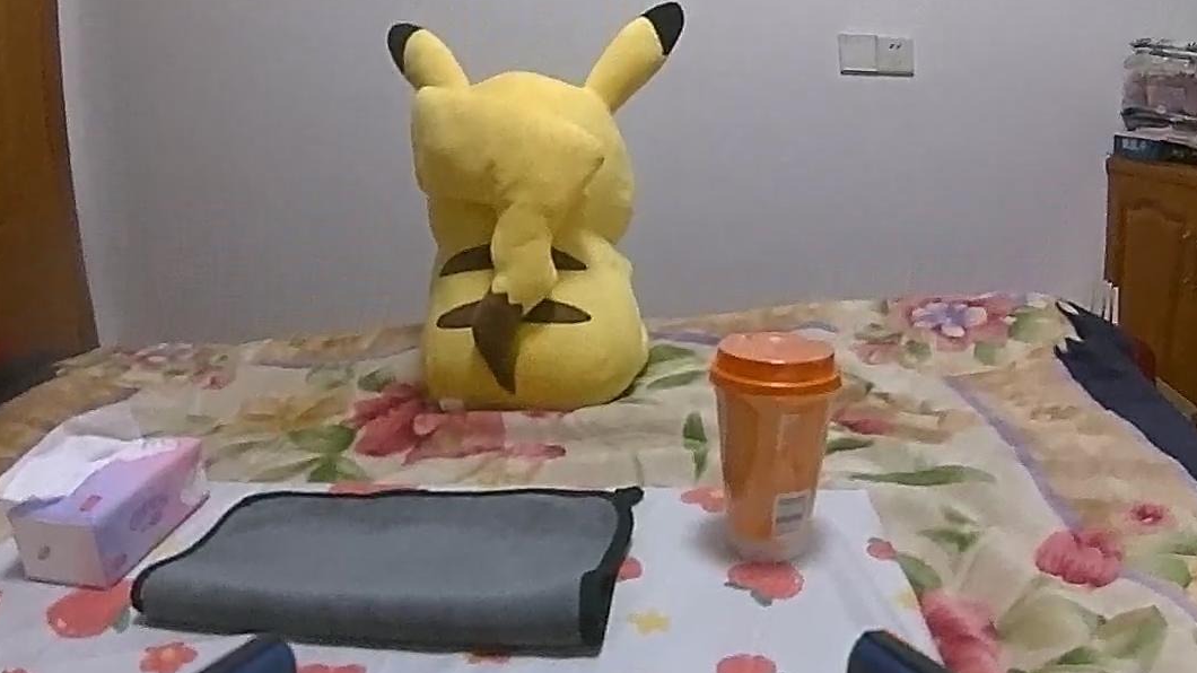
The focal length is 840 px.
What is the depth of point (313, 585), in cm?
48.1
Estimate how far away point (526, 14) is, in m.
1.648
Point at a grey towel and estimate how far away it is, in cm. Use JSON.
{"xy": [506, 567], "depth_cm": 51.2}
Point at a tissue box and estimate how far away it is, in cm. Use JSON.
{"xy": [86, 536], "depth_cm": 50.1}
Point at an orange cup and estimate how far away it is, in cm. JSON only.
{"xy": [776, 383], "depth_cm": 48.0}
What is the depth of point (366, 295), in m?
1.911
